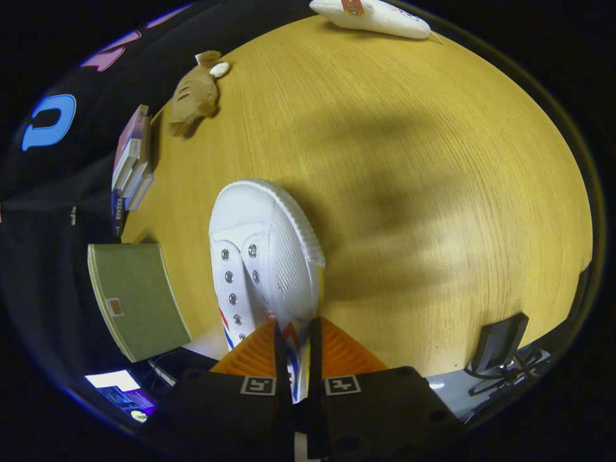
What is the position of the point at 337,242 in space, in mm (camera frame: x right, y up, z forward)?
(32, -15, 226)

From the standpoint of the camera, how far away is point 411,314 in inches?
7.27

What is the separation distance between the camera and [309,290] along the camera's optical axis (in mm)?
125

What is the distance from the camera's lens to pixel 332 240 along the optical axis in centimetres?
22.8

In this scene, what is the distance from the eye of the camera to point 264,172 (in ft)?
0.875

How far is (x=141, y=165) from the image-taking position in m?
0.406

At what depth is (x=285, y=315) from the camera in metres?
0.123

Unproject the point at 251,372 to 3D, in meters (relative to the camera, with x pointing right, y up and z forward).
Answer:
(-0.026, -0.075, 0.074)

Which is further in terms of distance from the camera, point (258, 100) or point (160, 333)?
point (160, 333)

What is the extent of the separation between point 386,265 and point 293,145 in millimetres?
194

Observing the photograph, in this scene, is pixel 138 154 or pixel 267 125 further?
pixel 138 154

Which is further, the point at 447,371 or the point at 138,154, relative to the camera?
the point at 138,154

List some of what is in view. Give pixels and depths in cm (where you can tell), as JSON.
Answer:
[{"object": "wooden table", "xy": [430, 192], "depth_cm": 16.9}, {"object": "plush toy", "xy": [196, 96], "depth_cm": 29.0}, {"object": "green box", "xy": [138, 298], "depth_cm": 33.4}, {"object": "white shoe", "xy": [372, 16]}]

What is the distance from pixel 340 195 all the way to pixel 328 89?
0.165 meters

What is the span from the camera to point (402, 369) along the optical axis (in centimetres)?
6.3

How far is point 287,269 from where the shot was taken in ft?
0.405

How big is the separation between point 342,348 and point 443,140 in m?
0.215

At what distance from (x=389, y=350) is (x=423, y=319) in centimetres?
6.3
